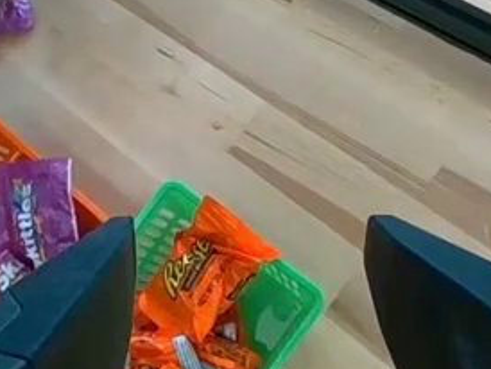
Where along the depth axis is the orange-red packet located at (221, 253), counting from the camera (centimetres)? 31.4 centimetres.
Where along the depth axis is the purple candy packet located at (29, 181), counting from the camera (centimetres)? 36.9 centimetres.
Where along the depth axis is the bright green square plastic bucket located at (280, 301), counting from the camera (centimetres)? 34.2 centimetres.
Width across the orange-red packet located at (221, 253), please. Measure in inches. 1.8 inches.
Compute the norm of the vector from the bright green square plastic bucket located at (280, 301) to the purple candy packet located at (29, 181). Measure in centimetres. 17.2 centimetres.
